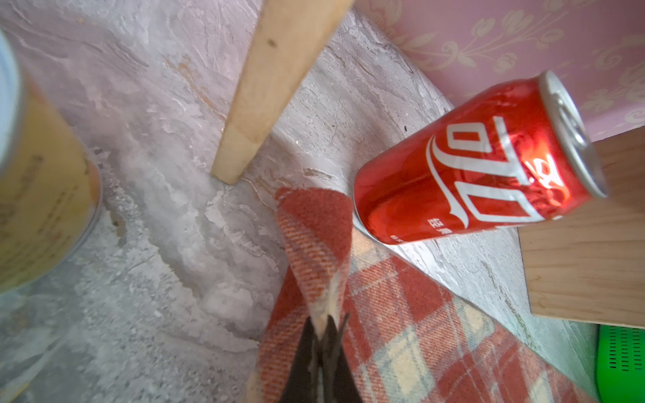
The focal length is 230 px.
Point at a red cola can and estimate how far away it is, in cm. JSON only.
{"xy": [500, 164], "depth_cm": 9.3}
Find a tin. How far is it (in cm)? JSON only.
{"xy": [52, 195], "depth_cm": 6.6}
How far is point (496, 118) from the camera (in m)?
0.10
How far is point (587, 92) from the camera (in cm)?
27.6
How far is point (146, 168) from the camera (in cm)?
11.2
